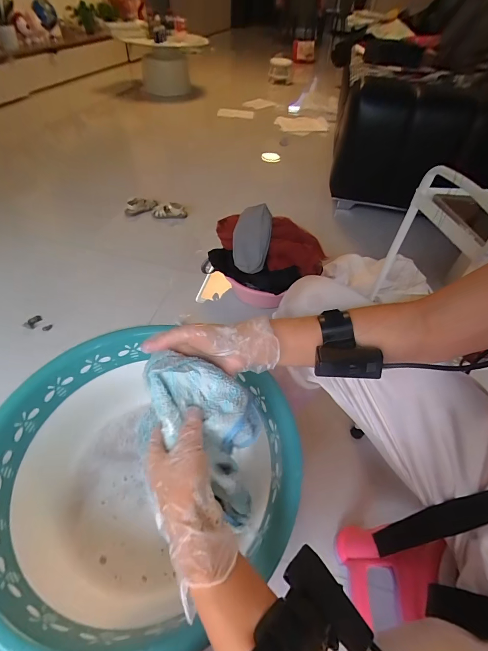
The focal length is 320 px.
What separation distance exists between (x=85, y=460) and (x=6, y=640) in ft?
0.733

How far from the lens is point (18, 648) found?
26.0 centimetres

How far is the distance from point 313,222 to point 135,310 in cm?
110.4

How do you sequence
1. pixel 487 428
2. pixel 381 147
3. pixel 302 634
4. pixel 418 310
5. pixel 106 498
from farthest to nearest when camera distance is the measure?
pixel 381 147
pixel 106 498
pixel 487 428
pixel 418 310
pixel 302 634

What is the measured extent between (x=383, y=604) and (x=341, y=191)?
5.133 feet

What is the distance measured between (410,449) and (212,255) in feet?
2.721

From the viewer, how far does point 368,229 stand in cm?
180.9

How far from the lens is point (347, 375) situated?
33.3 cm

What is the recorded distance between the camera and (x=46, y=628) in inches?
11.06

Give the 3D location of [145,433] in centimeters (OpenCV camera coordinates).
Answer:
(-15.3, 16.7, 49.1)

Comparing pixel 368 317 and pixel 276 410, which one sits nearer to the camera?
pixel 368 317

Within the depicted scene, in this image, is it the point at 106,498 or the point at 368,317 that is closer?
the point at 368,317

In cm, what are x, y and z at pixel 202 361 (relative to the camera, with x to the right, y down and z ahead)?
(-4.8, 4.1, 36.5)

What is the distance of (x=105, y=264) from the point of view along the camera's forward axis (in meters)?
1.225

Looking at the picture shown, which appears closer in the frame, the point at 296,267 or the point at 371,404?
the point at 371,404

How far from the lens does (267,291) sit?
0.983 m

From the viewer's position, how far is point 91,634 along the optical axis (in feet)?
0.955

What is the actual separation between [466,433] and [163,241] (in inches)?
46.57

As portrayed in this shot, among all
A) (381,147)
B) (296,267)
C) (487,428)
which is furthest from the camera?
(381,147)

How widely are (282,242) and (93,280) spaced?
2.490ft

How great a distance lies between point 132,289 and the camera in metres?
1.237

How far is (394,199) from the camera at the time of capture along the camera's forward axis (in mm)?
1639

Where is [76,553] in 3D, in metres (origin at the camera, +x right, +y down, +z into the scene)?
(-0.214, 0.290, 0.405)
